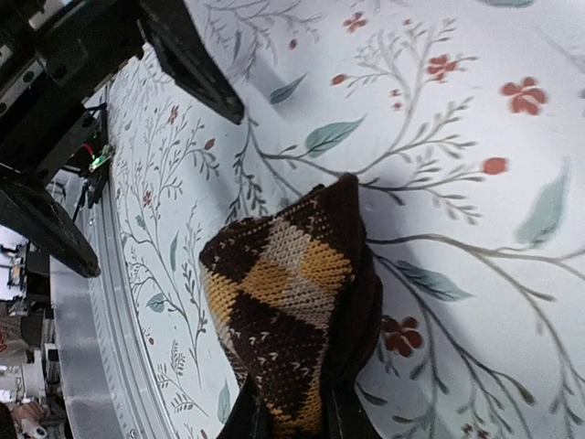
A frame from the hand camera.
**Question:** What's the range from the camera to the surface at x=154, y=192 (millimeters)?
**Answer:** 244 mm

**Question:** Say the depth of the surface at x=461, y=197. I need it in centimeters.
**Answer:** 9.5 cm

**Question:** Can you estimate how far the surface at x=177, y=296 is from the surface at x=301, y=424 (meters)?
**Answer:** 0.157 m

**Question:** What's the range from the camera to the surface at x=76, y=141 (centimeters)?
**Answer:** 14.3 cm

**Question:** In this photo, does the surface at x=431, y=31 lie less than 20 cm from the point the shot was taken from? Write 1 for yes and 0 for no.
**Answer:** 1

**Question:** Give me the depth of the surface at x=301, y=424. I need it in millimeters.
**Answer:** 60 mm

